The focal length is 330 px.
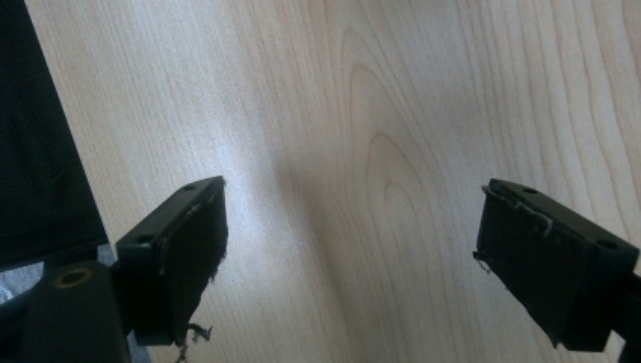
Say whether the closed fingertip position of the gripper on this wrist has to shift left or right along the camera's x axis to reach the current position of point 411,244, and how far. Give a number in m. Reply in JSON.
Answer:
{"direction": "right", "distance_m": 0.031}

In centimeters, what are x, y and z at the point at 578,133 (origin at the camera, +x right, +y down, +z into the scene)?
(10.9, -2.0, 13.7)

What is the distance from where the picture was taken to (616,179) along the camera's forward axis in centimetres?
13.9

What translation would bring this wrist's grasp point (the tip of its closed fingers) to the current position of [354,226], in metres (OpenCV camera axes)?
(0.006, 0.011, 0.029)

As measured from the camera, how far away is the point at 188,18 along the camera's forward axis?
13.3 cm

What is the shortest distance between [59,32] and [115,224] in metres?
0.08

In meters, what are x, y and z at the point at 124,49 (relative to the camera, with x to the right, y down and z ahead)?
(-0.080, -0.055, 0.134)

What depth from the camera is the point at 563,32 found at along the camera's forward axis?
13.3cm

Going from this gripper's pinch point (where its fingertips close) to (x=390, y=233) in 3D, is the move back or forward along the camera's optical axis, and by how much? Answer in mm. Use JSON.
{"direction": "forward", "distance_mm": 29}

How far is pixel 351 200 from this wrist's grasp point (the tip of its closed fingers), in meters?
0.03

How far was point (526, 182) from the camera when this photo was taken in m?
0.14

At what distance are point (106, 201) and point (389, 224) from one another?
0.12 meters

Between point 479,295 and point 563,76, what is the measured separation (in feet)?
0.33

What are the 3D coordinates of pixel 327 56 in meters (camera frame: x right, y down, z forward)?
(0.003, -0.052, 0.134)

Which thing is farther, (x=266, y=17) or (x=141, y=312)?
(x=266, y=17)

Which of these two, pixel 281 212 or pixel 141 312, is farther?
pixel 281 212

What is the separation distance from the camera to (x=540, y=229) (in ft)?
0.24

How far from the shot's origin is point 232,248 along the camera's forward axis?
143mm

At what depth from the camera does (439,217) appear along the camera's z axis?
14.1 centimetres

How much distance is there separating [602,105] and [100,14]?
21.1 cm

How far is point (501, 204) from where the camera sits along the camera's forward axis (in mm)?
88

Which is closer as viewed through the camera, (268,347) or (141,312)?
(141,312)

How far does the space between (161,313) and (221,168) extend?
7.8cm

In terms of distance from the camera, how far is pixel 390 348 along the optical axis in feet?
0.48

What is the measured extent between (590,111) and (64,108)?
22.1 cm
